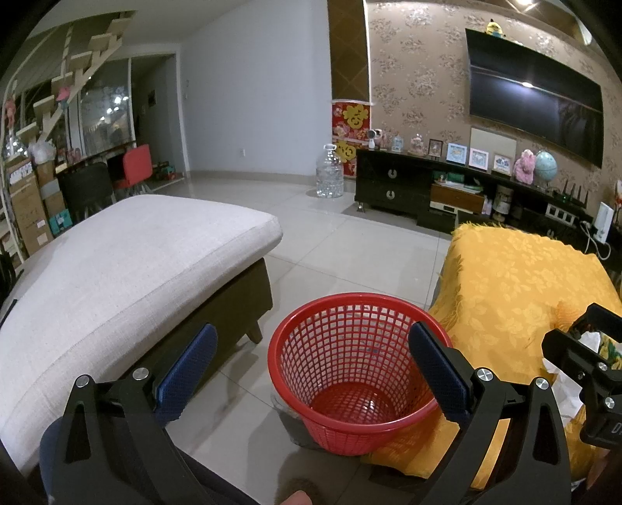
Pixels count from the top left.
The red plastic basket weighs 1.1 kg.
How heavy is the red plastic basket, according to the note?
The red plastic basket weighs 1.1 kg.
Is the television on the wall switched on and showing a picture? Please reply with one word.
No
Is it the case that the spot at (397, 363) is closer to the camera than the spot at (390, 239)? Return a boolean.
True
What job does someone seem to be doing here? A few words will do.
Handling items near a basket
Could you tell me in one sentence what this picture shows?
A living room with a pale cushioned seat, a red plastic basket, a surface draped in yellow cloth, and a wall-mounted TV above a dark cabinet, with black grippers in the foreground.
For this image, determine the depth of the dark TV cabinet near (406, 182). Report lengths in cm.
136.6 centimeters
